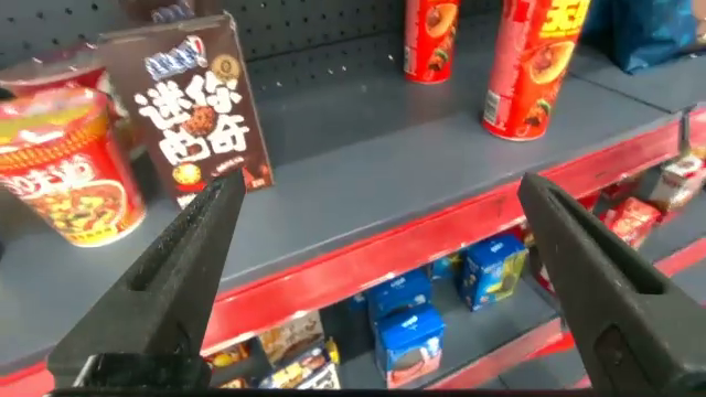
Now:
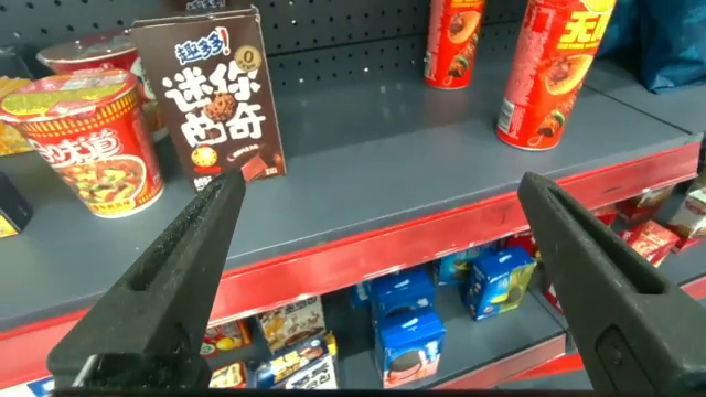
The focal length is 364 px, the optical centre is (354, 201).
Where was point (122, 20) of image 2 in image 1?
[84, 34]
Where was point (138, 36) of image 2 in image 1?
[106, 53]
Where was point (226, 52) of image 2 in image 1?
[203, 63]
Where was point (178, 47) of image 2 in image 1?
[149, 61]
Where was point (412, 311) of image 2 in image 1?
[410, 309]
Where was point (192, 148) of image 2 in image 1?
[173, 166]
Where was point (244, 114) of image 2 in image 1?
[226, 126]
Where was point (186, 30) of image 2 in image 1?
[158, 43]
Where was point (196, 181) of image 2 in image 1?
[180, 200]
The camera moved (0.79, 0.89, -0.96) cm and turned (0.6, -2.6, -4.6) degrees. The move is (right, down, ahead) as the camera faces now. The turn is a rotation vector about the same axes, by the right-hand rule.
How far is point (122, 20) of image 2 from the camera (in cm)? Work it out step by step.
Same point in image 1: (84, 34)
Lens distortion: small
With the camera's turn undone = (84, 34) rotated by (-0.6, 2.6, 4.6) degrees = (123, 24)
Parallax in y = 24 - 20 = 4 px, too small to triangulate
Depth by eye ~ 38.2 cm
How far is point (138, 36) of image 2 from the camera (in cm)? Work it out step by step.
Same point in image 1: (106, 53)
Lens distortion: small
With the camera's turn undone = (106, 53) rotated by (-0.6, 2.6, 4.6) degrees = (142, 43)
Parallax in y = 43 - 36 = 7 px, too small to triangulate
Depth by eye ~ 24.2 cm
